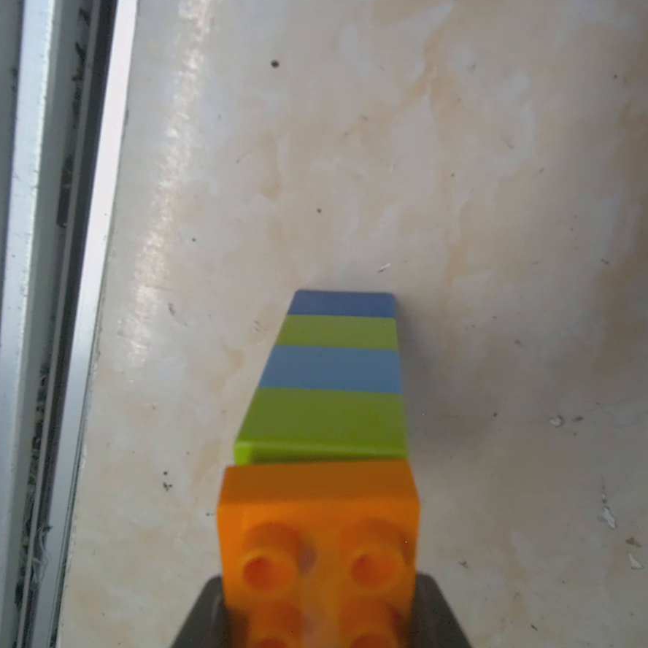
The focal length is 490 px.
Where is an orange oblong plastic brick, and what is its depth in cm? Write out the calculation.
Pixel: (316, 525)
Edge pixels: (224, 593), (413, 588)
Apparent span = √((413 - 224)² + (593 - 588)²) = 189 px
Physical span ≈ 2.9 cm
Distance = focal length × physical span / apparent span = 490 × 2.9 / 189 = 7.5 cm
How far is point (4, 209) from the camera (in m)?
0.159
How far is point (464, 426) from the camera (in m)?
0.170
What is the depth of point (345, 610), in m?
0.075
